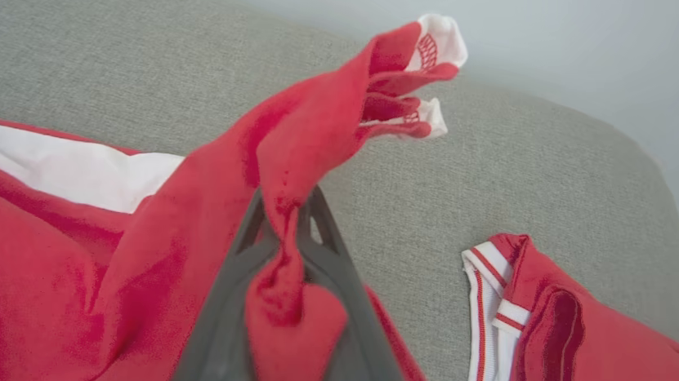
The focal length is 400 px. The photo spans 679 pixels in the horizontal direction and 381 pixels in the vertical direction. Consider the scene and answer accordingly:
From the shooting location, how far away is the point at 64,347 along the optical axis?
15.1cm

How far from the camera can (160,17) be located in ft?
0.955

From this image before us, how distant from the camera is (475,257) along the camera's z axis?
0.847 ft

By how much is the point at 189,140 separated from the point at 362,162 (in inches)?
4.50

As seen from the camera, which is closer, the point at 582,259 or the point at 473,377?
the point at 473,377

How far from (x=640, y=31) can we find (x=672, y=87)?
0.100m

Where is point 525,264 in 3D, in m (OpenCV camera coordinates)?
(0.107, 0.043, 0.243)

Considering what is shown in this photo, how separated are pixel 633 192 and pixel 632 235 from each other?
0.050 m

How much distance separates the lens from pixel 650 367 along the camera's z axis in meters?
0.235

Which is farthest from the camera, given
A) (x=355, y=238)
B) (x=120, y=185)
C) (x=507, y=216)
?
(x=507, y=216)

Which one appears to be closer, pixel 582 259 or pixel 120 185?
pixel 120 185

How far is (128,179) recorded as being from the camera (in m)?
0.208

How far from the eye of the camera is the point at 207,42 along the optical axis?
0.954 feet

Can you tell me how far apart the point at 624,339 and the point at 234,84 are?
28.3 cm

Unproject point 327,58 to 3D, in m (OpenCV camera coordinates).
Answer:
(-0.011, -0.107, 0.319)

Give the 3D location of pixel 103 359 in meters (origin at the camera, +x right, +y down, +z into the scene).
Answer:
(-0.092, 0.066, 0.148)

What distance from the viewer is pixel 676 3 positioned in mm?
406

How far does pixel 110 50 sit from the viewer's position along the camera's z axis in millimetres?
259

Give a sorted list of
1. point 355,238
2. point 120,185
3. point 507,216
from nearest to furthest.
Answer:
point 120,185
point 355,238
point 507,216

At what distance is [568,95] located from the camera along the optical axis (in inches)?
20.60

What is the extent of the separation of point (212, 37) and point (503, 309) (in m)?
0.273

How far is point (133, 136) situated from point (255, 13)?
0.161 m
